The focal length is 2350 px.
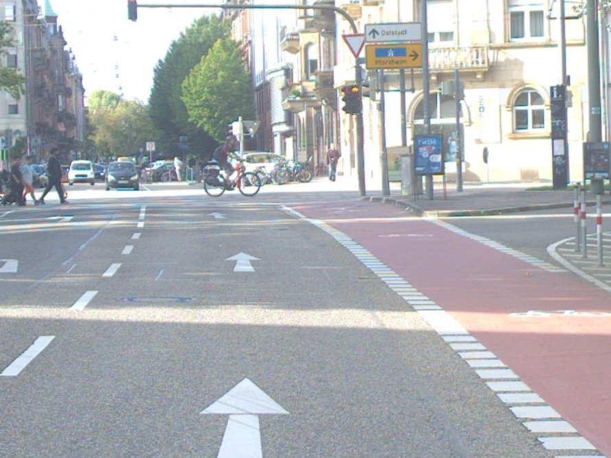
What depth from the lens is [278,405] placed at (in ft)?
45.1

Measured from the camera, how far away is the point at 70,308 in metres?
21.6

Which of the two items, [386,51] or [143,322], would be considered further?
[386,51]

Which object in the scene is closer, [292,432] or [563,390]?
[292,432]

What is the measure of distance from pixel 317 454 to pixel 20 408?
2.56m

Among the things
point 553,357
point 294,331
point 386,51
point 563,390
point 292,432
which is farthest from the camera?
point 386,51

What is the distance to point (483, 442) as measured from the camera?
12.2m

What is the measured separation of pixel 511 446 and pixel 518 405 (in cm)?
179

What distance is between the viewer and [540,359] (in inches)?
653

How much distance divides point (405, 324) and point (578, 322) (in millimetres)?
1571

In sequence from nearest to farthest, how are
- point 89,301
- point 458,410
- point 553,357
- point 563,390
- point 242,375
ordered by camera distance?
1. point 458,410
2. point 563,390
3. point 242,375
4. point 553,357
5. point 89,301

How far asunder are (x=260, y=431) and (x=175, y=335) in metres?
6.12

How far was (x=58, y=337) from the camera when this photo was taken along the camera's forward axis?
18.2 meters

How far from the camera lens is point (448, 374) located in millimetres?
15622

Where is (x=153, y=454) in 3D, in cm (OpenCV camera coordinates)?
(-74, 110, 1147)

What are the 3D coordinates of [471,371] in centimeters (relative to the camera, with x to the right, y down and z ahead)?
(111, 95, 1568)

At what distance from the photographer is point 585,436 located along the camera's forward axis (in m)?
12.3

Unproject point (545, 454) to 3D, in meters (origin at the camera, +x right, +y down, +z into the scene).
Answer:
(1.19, 1.11, 11.62)

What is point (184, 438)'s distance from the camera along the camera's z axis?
480 inches

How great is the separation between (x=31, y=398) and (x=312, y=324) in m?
6.06

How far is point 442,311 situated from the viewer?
2134 centimetres

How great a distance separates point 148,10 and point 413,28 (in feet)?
36.0
